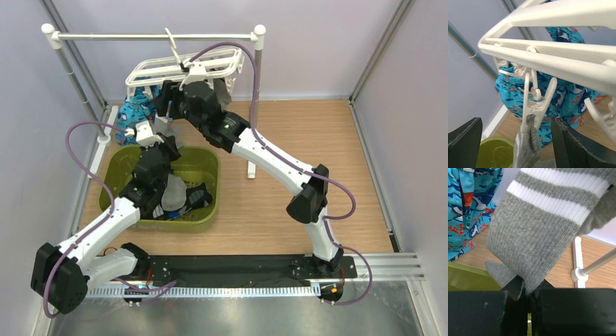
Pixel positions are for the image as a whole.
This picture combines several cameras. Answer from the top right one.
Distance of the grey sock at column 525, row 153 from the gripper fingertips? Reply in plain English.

The Euclidean distance from the gripper fingertips to the grey sock at column 525, row 153 is 0.031 m.

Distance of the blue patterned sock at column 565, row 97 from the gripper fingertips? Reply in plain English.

The Euclidean distance from the gripper fingertips to the blue patterned sock at column 565, row 97 is 0.300 m.

